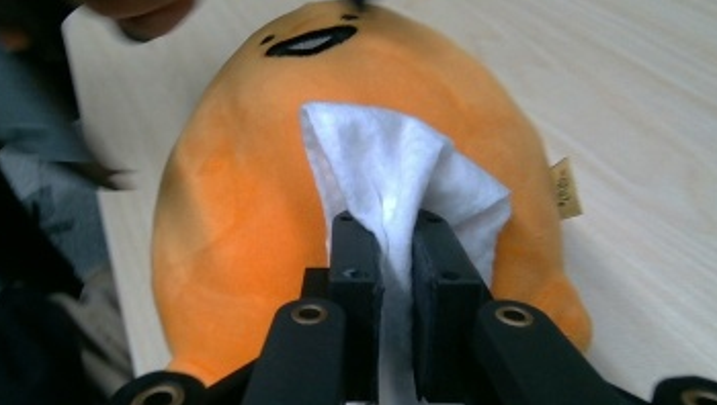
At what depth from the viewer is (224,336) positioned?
0.300 ft

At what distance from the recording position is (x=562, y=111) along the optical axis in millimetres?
228

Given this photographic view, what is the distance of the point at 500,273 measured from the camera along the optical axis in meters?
0.098

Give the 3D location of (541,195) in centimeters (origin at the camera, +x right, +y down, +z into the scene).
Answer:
(4.3, -0.2, 10.6)

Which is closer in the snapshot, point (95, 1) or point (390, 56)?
point (390, 56)

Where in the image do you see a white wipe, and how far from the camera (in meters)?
(390,176), 0.090 meters

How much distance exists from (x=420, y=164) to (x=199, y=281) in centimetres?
6.3

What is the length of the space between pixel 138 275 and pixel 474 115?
7.44 inches

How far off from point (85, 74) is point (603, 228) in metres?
0.380

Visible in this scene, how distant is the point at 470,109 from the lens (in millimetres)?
108

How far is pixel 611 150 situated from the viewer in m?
0.208

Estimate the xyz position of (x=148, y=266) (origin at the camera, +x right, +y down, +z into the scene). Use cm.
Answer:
(-10.7, 3.3, 22.2)

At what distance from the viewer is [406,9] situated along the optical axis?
1.025 ft

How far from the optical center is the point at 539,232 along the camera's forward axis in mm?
101

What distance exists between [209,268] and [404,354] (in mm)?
55

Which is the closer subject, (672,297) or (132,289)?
(672,297)

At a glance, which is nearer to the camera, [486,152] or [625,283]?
[486,152]

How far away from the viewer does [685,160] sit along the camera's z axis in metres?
0.198
